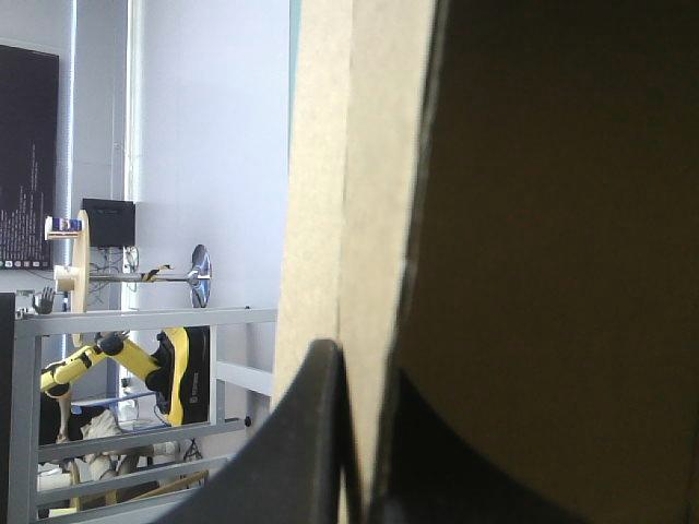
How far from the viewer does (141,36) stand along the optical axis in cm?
423.6

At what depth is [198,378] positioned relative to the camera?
2730 millimetres

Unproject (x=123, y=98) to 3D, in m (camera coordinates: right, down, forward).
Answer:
(-1.687, -1.043, 4.155)

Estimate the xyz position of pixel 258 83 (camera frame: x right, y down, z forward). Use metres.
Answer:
(-0.437, -0.766, 2.728)

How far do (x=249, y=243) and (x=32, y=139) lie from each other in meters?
2.205

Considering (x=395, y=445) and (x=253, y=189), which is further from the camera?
(x=253, y=189)

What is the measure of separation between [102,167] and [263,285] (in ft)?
7.104

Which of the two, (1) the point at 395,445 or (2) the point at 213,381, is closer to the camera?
(1) the point at 395,445

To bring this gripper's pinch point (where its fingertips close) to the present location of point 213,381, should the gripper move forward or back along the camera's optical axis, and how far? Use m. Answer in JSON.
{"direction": "forward", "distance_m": 2.604}

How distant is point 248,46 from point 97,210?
187.0 centimetres

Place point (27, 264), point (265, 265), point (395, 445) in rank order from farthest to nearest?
1. point (27, 264)
2. point (265, 265)
3. point (395, 445)

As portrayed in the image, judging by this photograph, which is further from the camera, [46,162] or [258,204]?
[46,162]

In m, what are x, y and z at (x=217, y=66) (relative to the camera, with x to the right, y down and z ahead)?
(-0.731, -0.974, 3.118)

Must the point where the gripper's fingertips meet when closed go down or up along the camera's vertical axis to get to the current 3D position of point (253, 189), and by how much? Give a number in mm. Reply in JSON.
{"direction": "up", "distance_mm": 263}

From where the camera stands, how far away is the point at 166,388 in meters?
2.737

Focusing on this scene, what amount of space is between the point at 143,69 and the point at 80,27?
498 mm

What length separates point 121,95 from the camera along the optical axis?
4.147 m

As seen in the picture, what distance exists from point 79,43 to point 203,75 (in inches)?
54.97

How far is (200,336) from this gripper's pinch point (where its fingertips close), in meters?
2.763

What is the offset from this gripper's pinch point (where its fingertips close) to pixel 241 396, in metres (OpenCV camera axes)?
(-0.515, 0.775, 2.578)

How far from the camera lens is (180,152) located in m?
3.518

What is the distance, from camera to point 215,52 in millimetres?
3153

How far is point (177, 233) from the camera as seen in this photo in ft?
11.487

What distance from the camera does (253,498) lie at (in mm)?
63

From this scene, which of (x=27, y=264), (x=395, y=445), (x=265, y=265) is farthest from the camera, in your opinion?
(x=27, y=264)

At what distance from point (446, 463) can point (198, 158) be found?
337.9cm

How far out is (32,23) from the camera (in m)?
3.875
